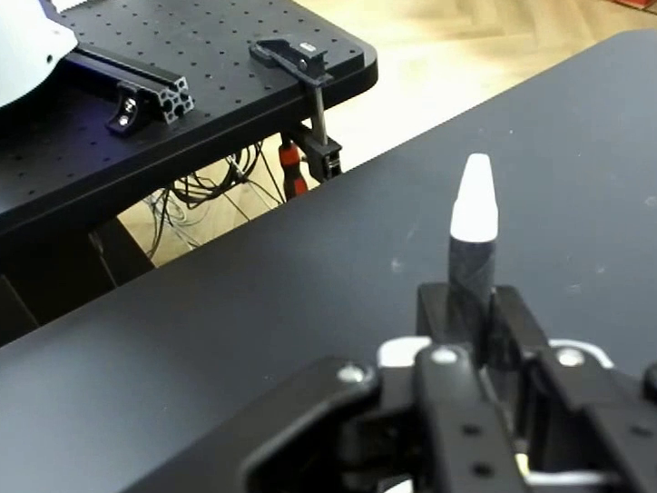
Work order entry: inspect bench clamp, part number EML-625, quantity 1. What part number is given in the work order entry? The part number is EML-625.
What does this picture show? A robot gripper holds a dark, white-tipped pen-like object above a dark grey table, with a black perforated work surface, a clamp and loose cables in the background.
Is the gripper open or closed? Closed around an object
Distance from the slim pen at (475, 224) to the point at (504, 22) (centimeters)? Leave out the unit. 238.8
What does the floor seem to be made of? The floor seems to be made of wood.
